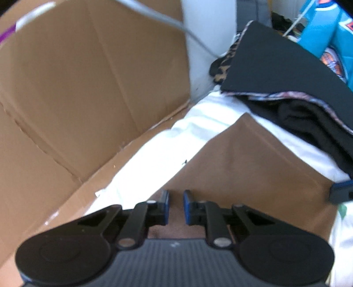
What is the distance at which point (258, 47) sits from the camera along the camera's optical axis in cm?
17.7

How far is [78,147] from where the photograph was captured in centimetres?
15.5

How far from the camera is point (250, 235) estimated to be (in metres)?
0.059

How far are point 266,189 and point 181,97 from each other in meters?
0.167

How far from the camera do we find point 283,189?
144 millimetres

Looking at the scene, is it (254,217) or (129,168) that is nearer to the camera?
(254,217)

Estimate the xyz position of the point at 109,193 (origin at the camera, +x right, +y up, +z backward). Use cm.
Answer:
(-8.1, -4.9, -18.6)

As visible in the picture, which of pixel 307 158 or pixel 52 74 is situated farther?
pixel 307 158

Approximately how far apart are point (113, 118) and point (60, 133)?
0.202ft

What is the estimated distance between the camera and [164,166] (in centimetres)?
18.4

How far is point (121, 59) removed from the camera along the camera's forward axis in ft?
0.443

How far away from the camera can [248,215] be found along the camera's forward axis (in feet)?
0.265

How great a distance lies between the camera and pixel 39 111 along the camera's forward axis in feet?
0.349

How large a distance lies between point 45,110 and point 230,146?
0.658 feet

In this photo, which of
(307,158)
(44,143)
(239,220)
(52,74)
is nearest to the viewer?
(239,220)

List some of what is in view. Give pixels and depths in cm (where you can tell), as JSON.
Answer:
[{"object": "cardboard panel", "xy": [88, 88], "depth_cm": 13.0}, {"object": "white sheet", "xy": [163, 150], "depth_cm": 19.7}, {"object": "turquoise printed garment", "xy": [331, 42]}, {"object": "brown garment", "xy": [253, 167], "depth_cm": 16.6}]

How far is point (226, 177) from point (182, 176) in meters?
0.048

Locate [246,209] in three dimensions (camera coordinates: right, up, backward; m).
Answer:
(0.042, -0.033, -0.086)
